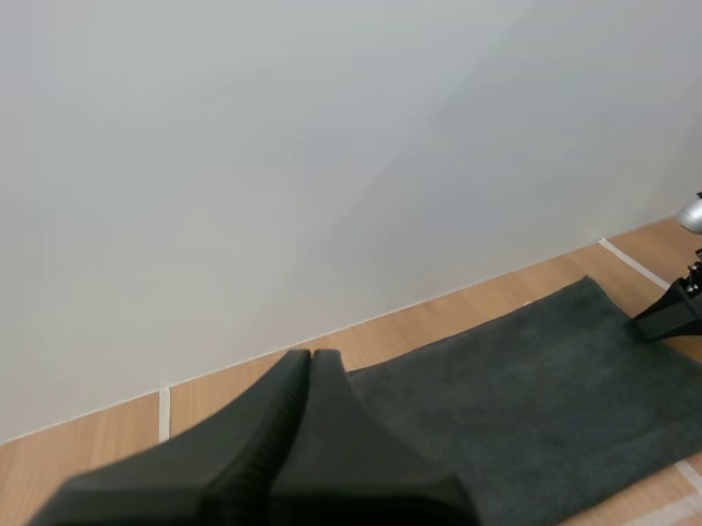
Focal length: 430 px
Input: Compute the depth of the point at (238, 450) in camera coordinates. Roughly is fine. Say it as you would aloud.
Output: sixty-four millimetres
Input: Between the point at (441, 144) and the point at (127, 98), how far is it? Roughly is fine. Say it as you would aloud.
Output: two hundred seventy-two millimetres
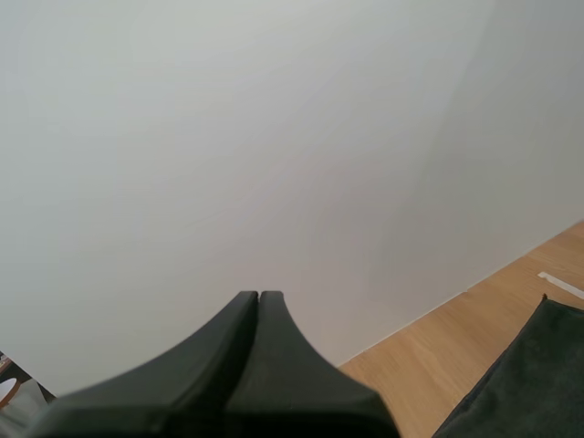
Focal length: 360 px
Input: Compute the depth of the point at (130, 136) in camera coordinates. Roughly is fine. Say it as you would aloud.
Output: four hundred seventy-two millimetres
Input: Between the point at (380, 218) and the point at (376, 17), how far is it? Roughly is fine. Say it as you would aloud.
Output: two hundred ninety millimetres
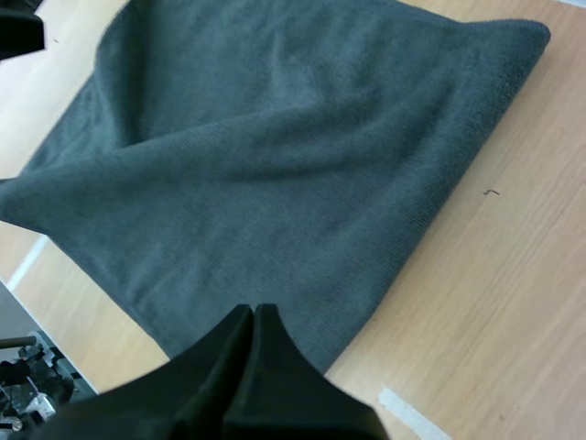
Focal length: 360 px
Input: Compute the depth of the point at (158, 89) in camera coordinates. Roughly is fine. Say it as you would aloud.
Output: three hundred thirty-seven millimetres
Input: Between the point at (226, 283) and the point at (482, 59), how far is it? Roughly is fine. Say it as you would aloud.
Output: two hundred forty-seven millimetres
